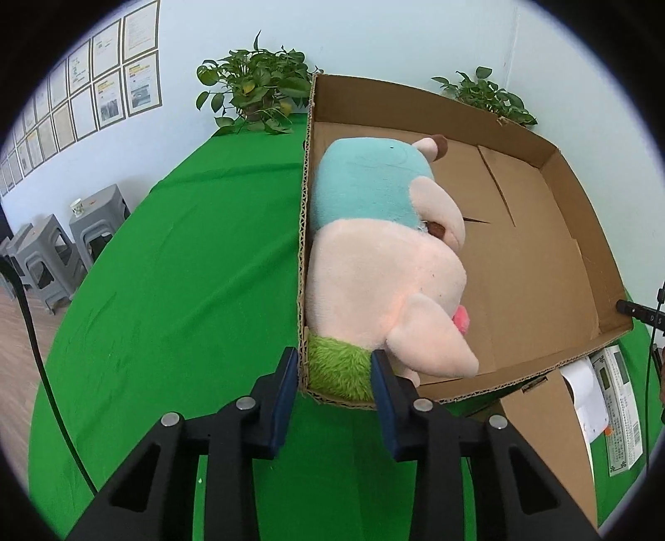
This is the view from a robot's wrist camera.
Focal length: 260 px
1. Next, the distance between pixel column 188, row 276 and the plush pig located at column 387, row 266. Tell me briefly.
Just about 23.0 cm.
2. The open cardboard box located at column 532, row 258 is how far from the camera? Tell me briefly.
Around 25.5 cm.
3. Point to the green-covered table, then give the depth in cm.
column 166, row 291, 23.4 cm
